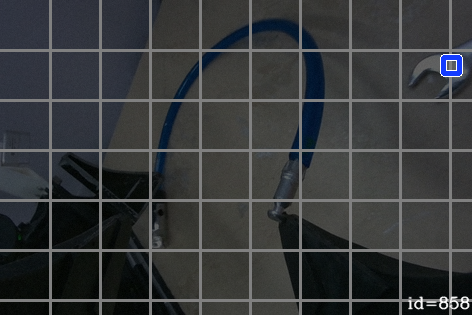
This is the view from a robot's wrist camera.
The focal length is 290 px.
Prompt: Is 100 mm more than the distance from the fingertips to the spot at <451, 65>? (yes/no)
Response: No

